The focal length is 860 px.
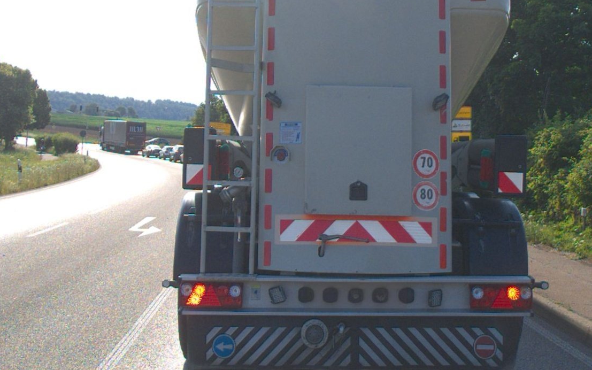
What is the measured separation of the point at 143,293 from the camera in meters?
9.73

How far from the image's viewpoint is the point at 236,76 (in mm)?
6299

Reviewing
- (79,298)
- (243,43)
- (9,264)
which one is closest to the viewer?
(243,43)

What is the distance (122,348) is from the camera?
6725 millimetres

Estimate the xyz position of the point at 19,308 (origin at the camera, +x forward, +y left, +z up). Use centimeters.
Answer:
(876, 276, -117)

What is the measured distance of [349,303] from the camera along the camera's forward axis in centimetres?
588

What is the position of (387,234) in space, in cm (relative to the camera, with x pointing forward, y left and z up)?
(583, -62, -32)

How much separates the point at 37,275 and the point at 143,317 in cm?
325

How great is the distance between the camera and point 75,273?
11118mm

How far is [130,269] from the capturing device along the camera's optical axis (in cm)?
1167

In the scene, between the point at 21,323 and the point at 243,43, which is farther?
the point at 21,323

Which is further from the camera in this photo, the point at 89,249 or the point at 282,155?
the point at 89,249

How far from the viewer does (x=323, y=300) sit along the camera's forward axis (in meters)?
5.89

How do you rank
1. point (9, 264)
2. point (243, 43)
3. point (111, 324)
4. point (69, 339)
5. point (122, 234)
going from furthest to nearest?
point (122, 234) → point (9, 264) → point (111, 324) → point (69, 339) → point (243, 43)

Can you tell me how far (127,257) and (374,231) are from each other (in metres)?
7.82

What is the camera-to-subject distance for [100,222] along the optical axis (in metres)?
19.1

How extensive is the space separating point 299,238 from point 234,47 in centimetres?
163

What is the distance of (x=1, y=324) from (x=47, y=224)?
34.8ft

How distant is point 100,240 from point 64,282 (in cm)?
494

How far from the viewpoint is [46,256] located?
12.8m

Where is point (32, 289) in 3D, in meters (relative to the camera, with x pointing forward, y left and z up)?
(9.87, 2.96, -1.12)

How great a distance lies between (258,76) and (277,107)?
0.65m

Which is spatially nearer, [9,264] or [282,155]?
[282,155]
